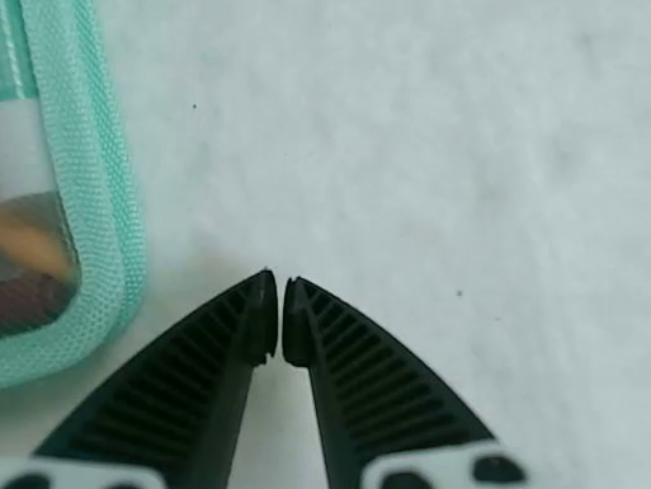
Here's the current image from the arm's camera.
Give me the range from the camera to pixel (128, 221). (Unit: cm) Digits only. 14.6
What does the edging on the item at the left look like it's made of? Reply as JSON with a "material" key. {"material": "woven fabric"}
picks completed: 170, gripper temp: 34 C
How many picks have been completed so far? 170 picks have been completed.
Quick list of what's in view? A teal-edged fabric item with a see-through panel, a pale surface with a few dark specks, and two black ribbed gripper fingers.
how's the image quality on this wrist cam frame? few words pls Soft and slightly blurry, evenly lit
